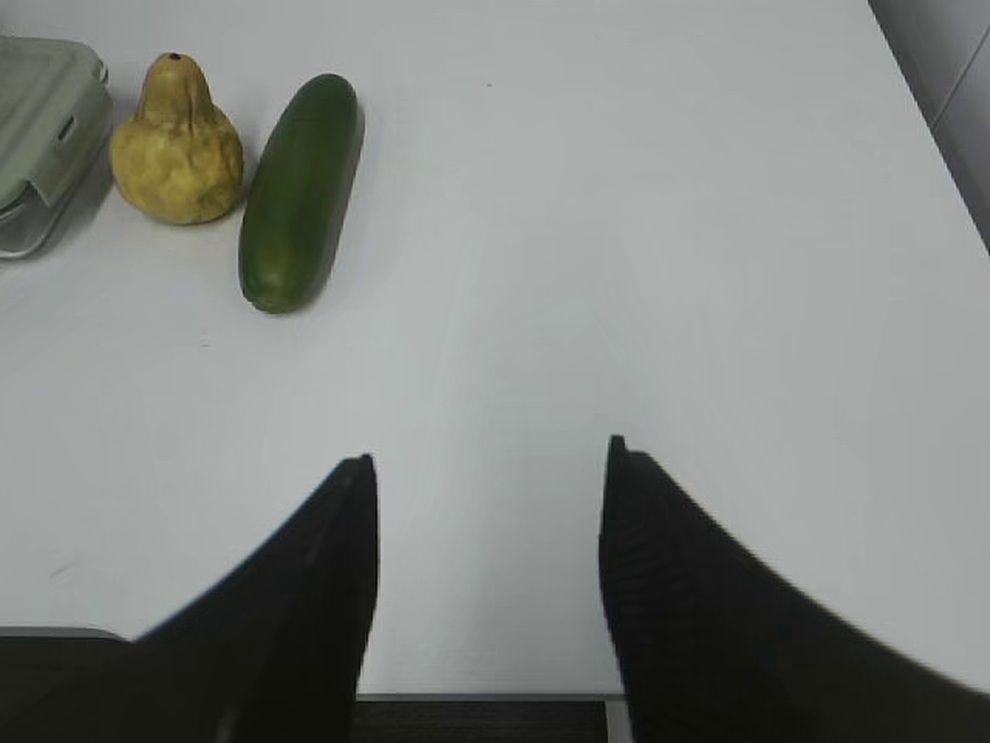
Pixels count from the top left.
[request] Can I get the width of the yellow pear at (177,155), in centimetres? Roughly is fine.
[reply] 7 centimetres
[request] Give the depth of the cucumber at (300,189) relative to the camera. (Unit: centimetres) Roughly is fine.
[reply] 41 centimetres
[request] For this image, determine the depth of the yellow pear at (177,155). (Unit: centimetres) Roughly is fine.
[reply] 40 centimetres
